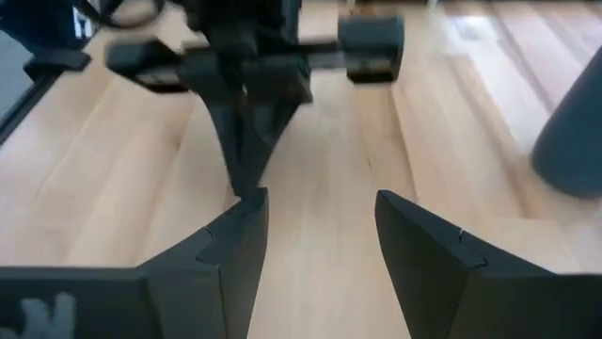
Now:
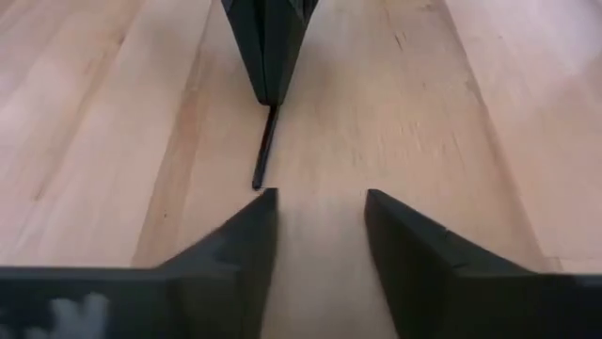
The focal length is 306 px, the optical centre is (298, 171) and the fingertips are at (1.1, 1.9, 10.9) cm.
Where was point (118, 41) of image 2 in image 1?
[174, 145]
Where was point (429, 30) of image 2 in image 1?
[390, 157]
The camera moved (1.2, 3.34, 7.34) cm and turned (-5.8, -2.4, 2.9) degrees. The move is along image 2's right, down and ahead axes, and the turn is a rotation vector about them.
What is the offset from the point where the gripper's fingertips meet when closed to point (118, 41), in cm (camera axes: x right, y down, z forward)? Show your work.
Match in image 1: (174, 145)
Lens distortion: small
With the camera's turn undone = (174, 145) rotated by (5.8, 2.4, -2.9) degrees = (185, 120)
Shift in y = 120 - 41 = 79 px
Pixels from centre = 120 - 171 = -51 px
Depth = (focal length · move down - pixels from centre · move ahead) / shift = (306 · 3.34 - (-51) · 7.34) / 79 = (1022.04 - (-374.34)) / 79 = 1396.38 / 79 = 17.7 cm
Right of the camera = (x - centre x) · depth / focal length = (118 - 298) · 17.7 / 306 = -10.4 cm
Down from the camera = (y - centre y) · depth / focal length = (41 - 171) · 17.7 / 306 = -7.5 cm
Offset = (right, down, depth) - fingertips = (-10.4, -7.5, 17.7) - (1.1, 1.9, 10.9) = (-11.5, -9.4, 6.8) cm
Would closing now pinch that exact spot? no
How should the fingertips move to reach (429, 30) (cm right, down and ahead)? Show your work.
Match in image 1: (390, 157)
Lens distortion: small
With the camera's turn undone = (390, 157) rotated by (5.8, 2.4, -2.9) degrees = (404, 120)
Shift in y = 120 - 30 = 90 px
Pixels from centre = 120 - 171 = -51 px
Depth = (focal length · move down - pixels from centre · move ahead) / shift = (306 · 3.34 - (-51) · 7.34) / 90 = (1022.04 - (-374.34)) / 90 = 1396.38 / 90 = 15.5 cm
Right of the camera = (x - centre x) · depth / focal length = (429 - 298) · 15.5 / 306 = 6.6 cm
Down from the camera = (y - centre y) · depth / focal length = (30 - 171) · 15.5 / 306 = -7.1 cm
Offset = (right, down, depth) - fingertips = (6.6, -7.1, 15.5) - (1.1, 1.9, 10.9) = (5.5, -9.0, 4.6) cm
Would closing now pinch that exact spot? no
